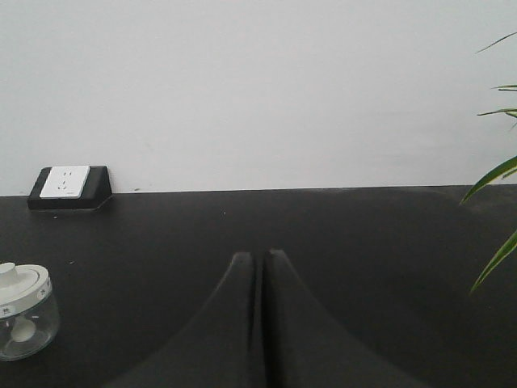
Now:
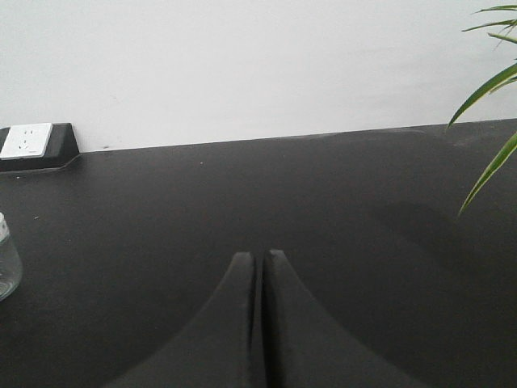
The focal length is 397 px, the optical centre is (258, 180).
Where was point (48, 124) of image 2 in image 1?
[85, 166]
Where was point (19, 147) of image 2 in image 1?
[58, 188]
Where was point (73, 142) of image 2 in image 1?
[108, 184]
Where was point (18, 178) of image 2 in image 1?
[55, 217]
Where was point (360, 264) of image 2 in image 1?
[372, 339]
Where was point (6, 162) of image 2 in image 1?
[45, 202]
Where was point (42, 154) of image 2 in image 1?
[78, 196]
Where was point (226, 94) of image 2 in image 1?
[252, 147]
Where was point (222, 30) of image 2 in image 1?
[252, 89]
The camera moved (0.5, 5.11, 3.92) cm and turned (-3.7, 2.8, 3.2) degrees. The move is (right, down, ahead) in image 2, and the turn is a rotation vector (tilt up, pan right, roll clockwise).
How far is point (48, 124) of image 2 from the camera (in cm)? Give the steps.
In image 1: (85, 166)
Lens distortion: small
Corrected for the turn = (85, 166) rotated by (3.7, -2.8, -3.2) degrees = (59, 150)
Shift in y = 150 - 124 = 26 px
Pixels from centre = 150 - 180 = -30 px
Depth = (focal length × move down - pixels from centre × move ahead) / shift = (397 × 5.11 - (-30) × 3.92) / 26 = (2028.67 - (-117.6)) / 26 = 2146.27 / 26 = 82.5 cm
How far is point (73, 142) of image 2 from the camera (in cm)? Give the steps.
In image 1: (108, 184)
Lens distortion: small
Corrected for the turn = (108, 184) rotated by (3.7, -2.8, -3.2) degrees = (85, 167)
Shift in y = 167 - 142 = 25 px
Pixels from centre = 167 - 180 = -13 px
Depth = (focal length × move down - pixels from centre × move ahead) / shift = (397 × 5.11 - (-13) × 3.92) / 25 = (2028.67 - (-50.96)) / 25 = 2079.63 / 25 = 83.2 cm
